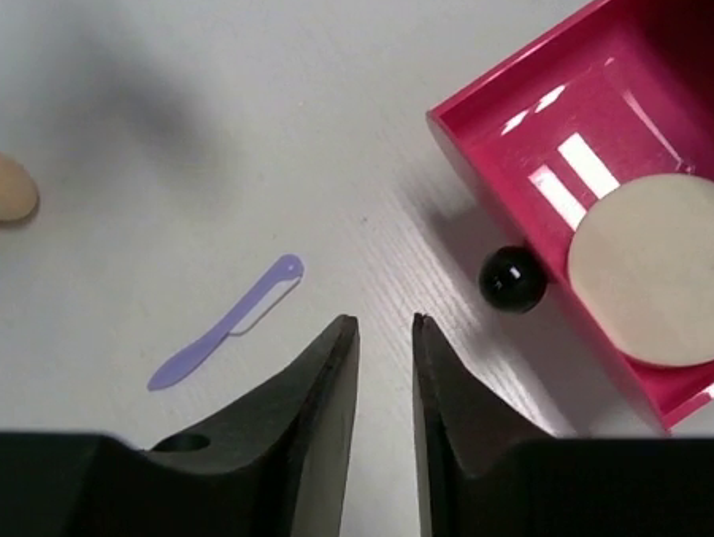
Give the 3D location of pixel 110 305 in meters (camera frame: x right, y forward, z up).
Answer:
(-0.139, 0.366, -0.021)

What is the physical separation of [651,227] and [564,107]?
0.075m

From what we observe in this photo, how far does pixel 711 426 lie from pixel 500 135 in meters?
0.185

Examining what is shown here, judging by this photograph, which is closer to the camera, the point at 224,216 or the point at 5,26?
the point at 224,216

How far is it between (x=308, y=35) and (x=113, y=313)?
0.701 feet

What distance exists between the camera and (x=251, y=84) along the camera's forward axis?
1.327ft

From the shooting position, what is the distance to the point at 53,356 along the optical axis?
360 mm

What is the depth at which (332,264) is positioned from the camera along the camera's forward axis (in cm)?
35.8

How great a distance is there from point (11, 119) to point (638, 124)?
0.381m

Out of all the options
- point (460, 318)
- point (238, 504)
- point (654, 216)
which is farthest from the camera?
point (460, 318)

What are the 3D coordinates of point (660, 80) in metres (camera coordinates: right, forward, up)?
(0.149, 0.291, 0.093)

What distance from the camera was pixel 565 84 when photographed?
0.981 ft

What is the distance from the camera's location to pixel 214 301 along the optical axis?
35.9 centimetres

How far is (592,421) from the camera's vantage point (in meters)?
0.313

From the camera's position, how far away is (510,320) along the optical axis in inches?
13.20

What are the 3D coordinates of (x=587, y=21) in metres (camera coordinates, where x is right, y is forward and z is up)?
(0.109, 0.283, 0.117)

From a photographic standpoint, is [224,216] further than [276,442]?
Yes

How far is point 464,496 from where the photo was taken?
0.066m

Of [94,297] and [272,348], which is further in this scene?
[94,297]

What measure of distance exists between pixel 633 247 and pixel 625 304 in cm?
2.6

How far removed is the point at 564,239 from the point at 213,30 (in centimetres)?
27.8

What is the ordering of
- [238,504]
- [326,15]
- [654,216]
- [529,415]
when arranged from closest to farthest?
[238,504]
[654,216]
[529,415]
[326,15]

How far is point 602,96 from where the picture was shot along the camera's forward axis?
0.296 meters
